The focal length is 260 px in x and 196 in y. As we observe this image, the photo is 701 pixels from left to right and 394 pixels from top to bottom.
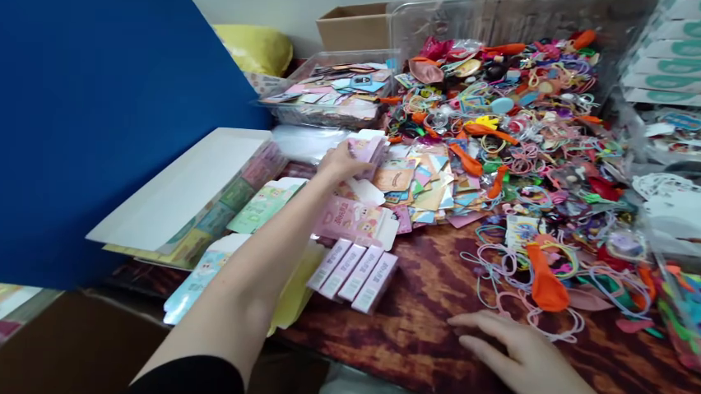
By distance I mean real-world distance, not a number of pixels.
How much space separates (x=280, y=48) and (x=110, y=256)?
99.3 cm

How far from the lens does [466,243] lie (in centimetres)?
43.6

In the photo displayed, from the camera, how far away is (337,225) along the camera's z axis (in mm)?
440

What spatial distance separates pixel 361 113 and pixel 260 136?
247 millimetres

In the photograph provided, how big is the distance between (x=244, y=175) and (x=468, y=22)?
68.6 cm

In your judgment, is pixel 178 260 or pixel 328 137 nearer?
pixel 178 260

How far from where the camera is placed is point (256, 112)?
0.66 metres

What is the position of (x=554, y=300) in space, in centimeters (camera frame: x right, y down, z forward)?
(25.9, 17.1, 35.3)

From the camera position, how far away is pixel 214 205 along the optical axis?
1.552 ft

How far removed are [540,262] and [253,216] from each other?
45.5cm

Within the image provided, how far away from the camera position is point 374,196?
1.488 feet

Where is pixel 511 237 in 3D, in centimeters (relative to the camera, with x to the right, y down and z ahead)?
(25.5, 8.2, 41.8)

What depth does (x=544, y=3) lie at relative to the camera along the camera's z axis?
1.374 feet

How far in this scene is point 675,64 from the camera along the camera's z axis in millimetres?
316

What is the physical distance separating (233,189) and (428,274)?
1.256ft

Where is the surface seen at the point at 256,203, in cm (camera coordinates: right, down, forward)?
(-17.1, 1.2, 50.2)

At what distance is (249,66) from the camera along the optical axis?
801 millimetres

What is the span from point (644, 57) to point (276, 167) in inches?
28.54

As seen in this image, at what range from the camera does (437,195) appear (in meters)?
0.44

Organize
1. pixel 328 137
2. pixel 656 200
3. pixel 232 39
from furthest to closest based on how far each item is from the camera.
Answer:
pixel 232 39 → pixel 328 137 → pixel 656 200

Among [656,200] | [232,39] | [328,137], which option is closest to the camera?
[656,200]
